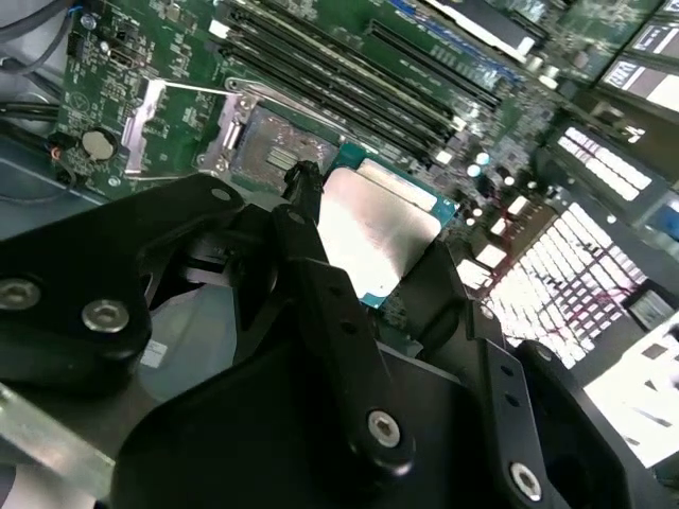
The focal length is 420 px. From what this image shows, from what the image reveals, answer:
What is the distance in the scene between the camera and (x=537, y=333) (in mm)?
227

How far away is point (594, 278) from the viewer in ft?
0.69

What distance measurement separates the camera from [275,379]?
70 millimetres

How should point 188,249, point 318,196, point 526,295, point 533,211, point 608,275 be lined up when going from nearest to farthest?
point 188,249 → point 318,196 → point 608,275 → point 526,295 → point 533,211

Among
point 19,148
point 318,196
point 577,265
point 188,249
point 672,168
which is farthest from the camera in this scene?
point 19,148

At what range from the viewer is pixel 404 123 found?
26.6 cm

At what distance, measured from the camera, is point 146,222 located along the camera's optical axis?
0.08m

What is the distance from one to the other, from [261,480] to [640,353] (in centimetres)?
16.8

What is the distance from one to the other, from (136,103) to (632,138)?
28.3 cm

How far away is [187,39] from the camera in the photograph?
0.25 meters

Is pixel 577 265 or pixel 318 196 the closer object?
pixel 318 196

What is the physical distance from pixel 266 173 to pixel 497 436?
0.799 ft

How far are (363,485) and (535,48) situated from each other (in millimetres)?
259

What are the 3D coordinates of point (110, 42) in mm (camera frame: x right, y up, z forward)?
(-134, 123, 245)

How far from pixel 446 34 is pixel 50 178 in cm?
28.0

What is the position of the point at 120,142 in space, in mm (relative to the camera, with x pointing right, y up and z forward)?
(-148, 74, 284)

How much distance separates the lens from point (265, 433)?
6.1 cm

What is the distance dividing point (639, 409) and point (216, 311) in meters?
0.44

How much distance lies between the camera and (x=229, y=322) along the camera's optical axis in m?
0.28

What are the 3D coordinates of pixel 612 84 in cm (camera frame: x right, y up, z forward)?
(16.5, 10.0, 24.9)

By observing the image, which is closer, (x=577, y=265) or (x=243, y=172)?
(x=577, y=265)

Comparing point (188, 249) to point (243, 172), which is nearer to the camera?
point (188, 249)

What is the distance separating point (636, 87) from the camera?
9.94 inches
